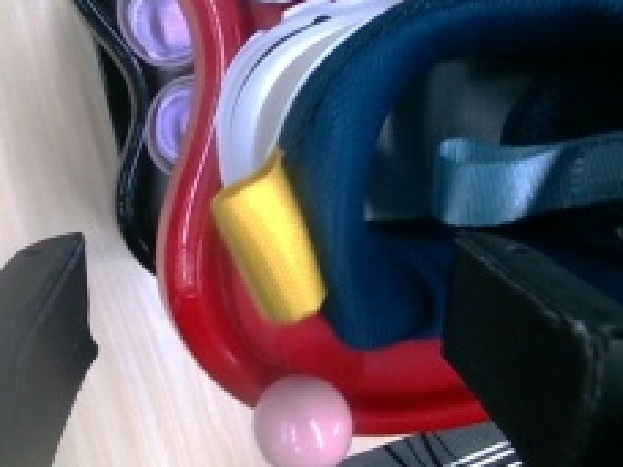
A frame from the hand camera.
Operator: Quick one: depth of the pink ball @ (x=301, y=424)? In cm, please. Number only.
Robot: 17.7
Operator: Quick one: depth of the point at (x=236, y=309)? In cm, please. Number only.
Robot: 20.3
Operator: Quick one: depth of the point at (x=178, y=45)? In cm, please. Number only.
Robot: 34.9
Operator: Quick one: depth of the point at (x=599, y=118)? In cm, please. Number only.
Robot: 14.0
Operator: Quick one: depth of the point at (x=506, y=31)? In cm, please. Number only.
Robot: 11.2
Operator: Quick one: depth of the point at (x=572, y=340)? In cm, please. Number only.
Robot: 7.6
